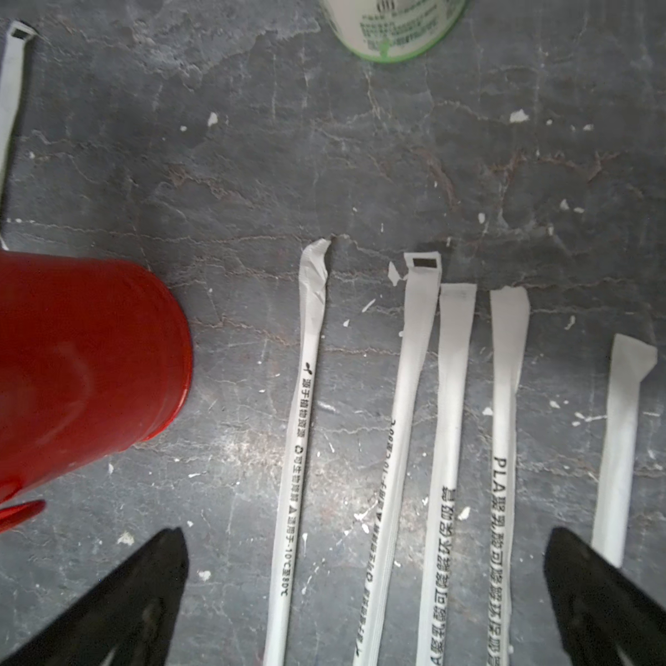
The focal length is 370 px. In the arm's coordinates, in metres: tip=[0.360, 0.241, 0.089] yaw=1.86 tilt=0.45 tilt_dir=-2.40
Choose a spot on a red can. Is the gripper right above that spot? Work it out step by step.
Red can: at (26, 357)
Going straight down, the gripper lands at: (408, 446)
Gap right in the picture ≈ -0.115 m
Gap up in the picture ≈ 0.042 m
Picture right, in the arm's axes = (cos(yaw), sin(yaw)) = (cos(1.86), sin(1.86)) = (-0.285, 0.958)
Picture up, in the arm's axes = (-sin(yaw), cos(yaw)) = (-0.958, -0.285)
Move = gap right × picture right + gap up × picture up = -0.115 × (-0.285, 0.958) + 0.042 × (-0.958, -0.285) = (-0.007, -0.122) m
New position = tip + move = (0.360, 0.241) + (-0.007, -0.122) = (0.353, 0.119) m
Distance to move = √((-0.007)² + (-0.122)²) = 0.122 m
Lined up (within 0.02 m)? 0.122 ≥ 0.02, so no
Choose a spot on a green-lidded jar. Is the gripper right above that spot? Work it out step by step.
Green-lidded jar: at (388, 31)
Going straight down, the gripper lands at: (408, 446)
Gap right in the picture ≈ -0.005 m
Gap up in the picture ≈ 0.151 m
Picture right, in the arm's axes = (cos(yaw), sin(yaw)) = (cos(1.86), sin(1.86)) = (-0.285, 0.958)
Picture up, in the arm's axes = (-sin(yaw), cos(yaw)) = (-0.958, -0.285)
Move = gap right × picture right + gap up × picture up = -0.005 × (-0.285, 0.958) + 0.151 × (-0.958, -0.285) = (-0.143, -0.048) m
New position = tip + move = (0.360, 0.241) + (-0.143, -0.048) = (0.217, 0.193) m
Distance to move = √((-0.143)² + (-0.048)²) = 0.151 m
Lined up (within 0.02 m)? 0.151 ≥ 0.02, so no
